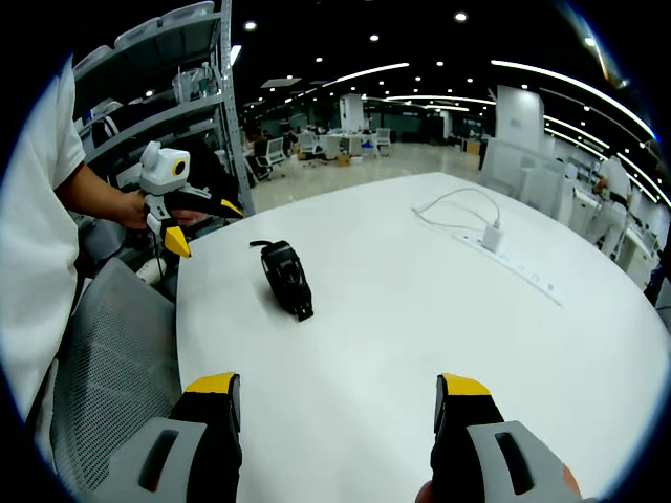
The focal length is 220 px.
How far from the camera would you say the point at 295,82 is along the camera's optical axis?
3.501 meters

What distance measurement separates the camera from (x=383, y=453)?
15.0 centimetres

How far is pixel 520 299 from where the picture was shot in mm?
286

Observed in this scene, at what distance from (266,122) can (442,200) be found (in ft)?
18.049

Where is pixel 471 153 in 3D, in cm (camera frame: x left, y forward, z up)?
(-337.4, 437.1, 287.6)

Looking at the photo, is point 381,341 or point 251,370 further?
point 381,341

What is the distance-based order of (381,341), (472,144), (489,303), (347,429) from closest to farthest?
(347,429)
(381,341)
(489,303)
(472,144)

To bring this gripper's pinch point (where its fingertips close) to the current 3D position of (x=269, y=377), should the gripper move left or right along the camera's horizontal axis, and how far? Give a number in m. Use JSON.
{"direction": "left", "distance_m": 0.082}

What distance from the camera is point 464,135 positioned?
4.276m

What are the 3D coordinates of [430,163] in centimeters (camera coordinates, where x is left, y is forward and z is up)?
(-173.3, 361.4, 193.5)

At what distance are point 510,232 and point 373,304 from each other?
0.477m

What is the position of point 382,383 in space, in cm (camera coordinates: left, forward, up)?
(-4.7, 21.4, -12.6)

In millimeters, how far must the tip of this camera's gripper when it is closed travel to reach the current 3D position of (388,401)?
115

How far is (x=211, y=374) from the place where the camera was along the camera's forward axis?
0.220m

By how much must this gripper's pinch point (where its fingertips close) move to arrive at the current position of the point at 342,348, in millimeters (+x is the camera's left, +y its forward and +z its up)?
(-1, 129, -37)

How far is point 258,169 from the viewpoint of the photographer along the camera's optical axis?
10.922 feet

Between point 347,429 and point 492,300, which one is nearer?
point 347,429

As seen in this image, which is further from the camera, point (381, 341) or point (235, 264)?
point (235, 264)

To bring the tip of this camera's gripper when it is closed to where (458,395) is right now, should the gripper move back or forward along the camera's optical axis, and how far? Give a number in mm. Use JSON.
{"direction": "back", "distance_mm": 50}

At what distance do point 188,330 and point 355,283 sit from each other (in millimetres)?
281

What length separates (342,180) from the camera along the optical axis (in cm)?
293.2

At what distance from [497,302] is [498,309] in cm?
1.7

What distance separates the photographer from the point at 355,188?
74.2cm

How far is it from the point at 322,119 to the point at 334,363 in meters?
5.859

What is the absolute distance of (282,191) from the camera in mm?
2787

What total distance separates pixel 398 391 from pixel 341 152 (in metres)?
4.148

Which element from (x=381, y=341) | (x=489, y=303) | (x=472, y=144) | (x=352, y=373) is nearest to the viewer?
(x=352, y=373)
